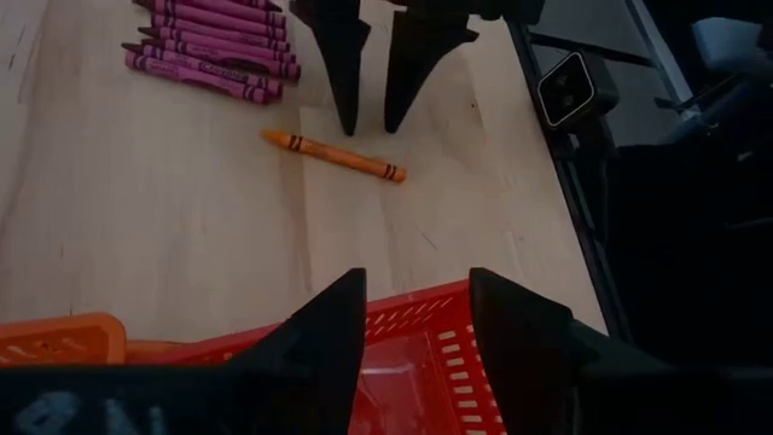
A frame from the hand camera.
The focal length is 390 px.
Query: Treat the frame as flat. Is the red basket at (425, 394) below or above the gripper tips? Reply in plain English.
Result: The red basket at (425, 394) appears below the gripper tips in the frame.
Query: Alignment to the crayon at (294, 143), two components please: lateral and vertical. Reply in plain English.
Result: Jog 2.7 in left and 0.7 in up.
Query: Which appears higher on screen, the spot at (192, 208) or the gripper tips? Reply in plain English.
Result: In the shot, the spot at (192, 208) appears higher than the gripper tips.
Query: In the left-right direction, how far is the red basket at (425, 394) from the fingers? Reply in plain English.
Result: 0.4 in right, more or less.
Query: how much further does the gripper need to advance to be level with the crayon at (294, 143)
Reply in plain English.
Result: 5.6 in or so.
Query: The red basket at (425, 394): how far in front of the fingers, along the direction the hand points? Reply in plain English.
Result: The red basket at (425, 394): 2.7 in.
